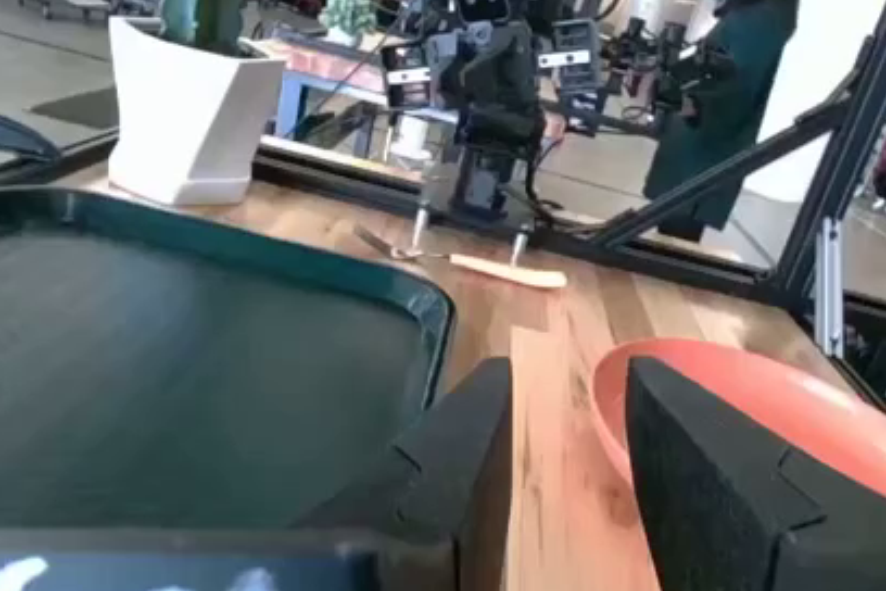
How far to the side of the end effector does the tray at (105, 361) lie?
A) 24.1 centimeters left
B) 24.1 centimeters right
Answer:
A)
From the tips of the fingers, how far forward along the approach axis is the tray at (105, 361)?
A) 11.6 centimeters
B) 25.4 centimeters
C) 56.0 centimeters
D) 123.1 centimeters
Answer:
B)
